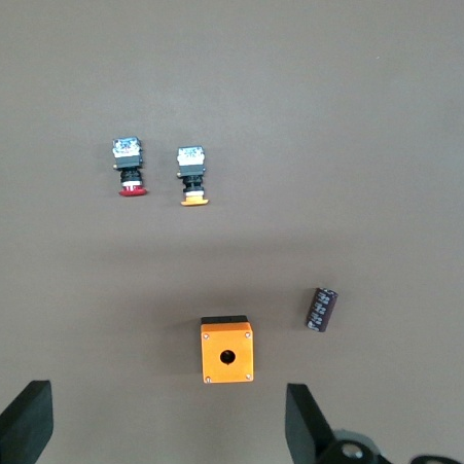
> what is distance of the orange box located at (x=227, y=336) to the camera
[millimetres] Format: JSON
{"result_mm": 561}
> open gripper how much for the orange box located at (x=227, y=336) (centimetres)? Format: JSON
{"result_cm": 7}
